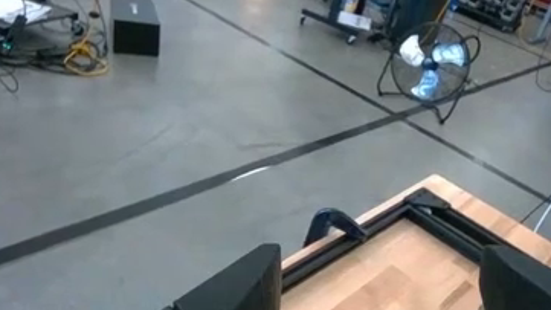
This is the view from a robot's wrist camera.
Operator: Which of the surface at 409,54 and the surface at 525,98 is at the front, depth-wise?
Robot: Should be the surface at 409,54.
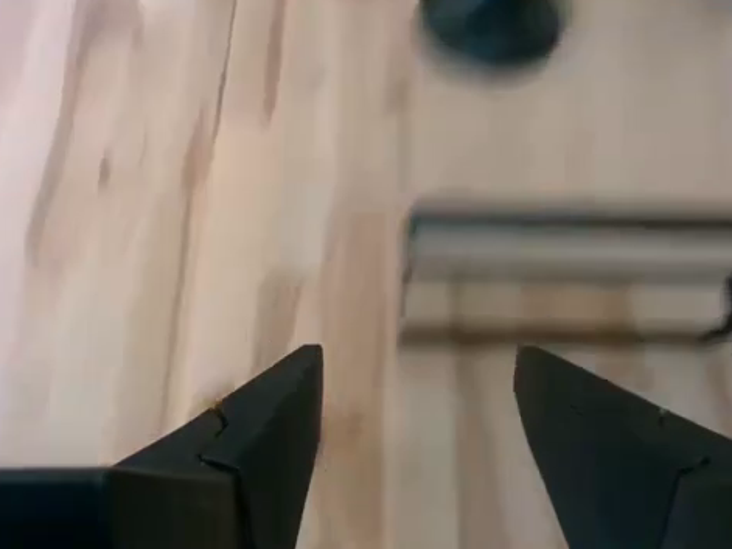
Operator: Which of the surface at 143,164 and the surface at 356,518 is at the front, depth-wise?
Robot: Should be the surface at 356,518.
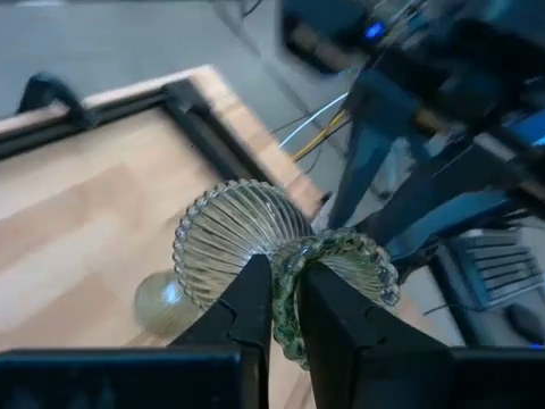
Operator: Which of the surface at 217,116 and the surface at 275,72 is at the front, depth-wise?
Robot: Should be the surface at 217,116.
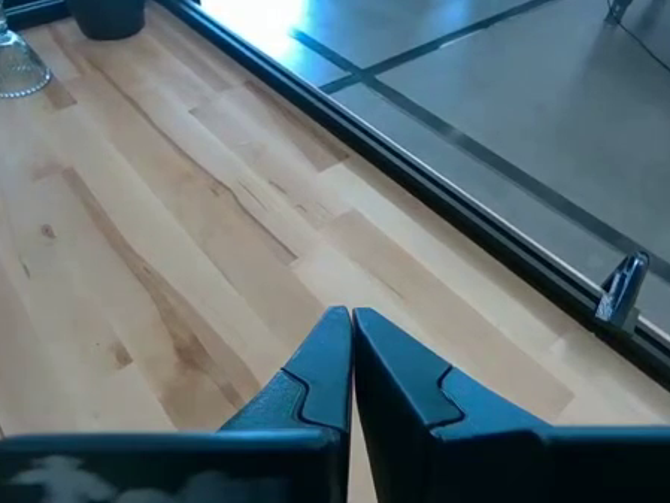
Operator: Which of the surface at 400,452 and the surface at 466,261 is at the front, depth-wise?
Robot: Should be the surface at 400,452.
